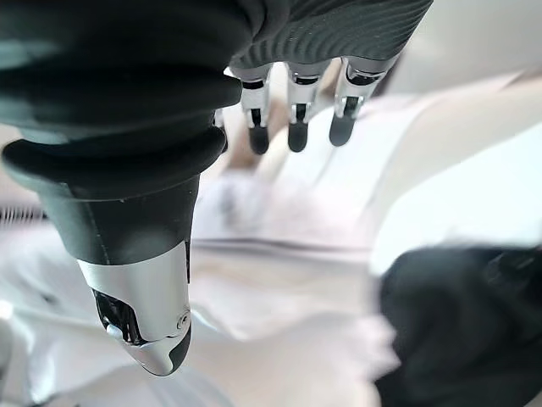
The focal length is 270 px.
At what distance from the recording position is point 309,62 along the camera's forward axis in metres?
0.104

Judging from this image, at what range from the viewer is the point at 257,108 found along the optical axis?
153 millimetres

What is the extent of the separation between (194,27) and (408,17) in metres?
0.070

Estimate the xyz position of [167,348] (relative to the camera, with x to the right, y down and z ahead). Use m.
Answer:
(-0.025, 0.036, 0.073)

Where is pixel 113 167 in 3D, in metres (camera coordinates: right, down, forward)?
(-0.025, -0.009, 0.046)

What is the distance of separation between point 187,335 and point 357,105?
15.7 cm

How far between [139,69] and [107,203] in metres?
0.024

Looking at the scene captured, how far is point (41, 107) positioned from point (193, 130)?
0.025 meters

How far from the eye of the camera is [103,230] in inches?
1.99

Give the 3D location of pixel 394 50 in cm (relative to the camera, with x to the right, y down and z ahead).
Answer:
(5.2, -6.4, 10.1)

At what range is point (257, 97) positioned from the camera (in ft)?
0.464

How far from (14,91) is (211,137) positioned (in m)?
0.034

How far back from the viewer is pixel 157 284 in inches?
2.45

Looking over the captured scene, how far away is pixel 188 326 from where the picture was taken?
0.079 meters

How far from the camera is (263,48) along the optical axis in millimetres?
90

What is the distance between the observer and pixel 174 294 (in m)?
0.067

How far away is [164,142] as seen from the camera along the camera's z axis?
51 mm

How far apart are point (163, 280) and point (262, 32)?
0.218 feet
